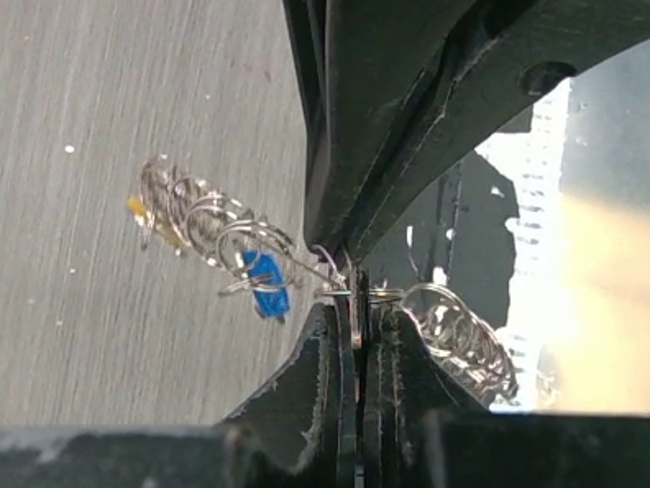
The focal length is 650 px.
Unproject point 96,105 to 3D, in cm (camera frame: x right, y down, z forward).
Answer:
(-15.2, -9.2, 44.2)

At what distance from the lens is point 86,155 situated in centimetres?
43.9

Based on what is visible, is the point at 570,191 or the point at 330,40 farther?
the point at 570,191

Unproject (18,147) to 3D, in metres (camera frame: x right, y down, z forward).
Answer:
(-0.201, -0.064, 0.440)

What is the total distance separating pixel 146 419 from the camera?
0.42 meters

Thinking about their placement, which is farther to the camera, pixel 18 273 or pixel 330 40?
pixel 18 273

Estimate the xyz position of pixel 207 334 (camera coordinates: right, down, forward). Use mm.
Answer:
(-76, 59, 428)

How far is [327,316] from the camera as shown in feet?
0.44

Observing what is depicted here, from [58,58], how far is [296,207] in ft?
0.62

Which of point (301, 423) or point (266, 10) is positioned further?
point (266, 10)

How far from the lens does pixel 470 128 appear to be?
11.3cm

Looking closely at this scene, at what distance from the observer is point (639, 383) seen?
41.9 centimetres

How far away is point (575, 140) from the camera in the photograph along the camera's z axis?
43.3cm

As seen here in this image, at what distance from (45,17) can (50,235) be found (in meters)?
0.15

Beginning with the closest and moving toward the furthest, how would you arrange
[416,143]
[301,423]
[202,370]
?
[301,423] → [416,143] → [202,370]

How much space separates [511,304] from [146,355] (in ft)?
0.79

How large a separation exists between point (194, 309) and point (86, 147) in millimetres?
130

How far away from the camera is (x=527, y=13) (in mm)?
83

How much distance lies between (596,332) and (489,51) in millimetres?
377

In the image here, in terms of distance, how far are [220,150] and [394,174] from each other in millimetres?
325

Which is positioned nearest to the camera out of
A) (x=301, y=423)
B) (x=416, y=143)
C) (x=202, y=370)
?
(x=301, y=423)

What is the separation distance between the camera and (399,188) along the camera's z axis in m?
0.13

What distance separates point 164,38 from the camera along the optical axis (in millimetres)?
445
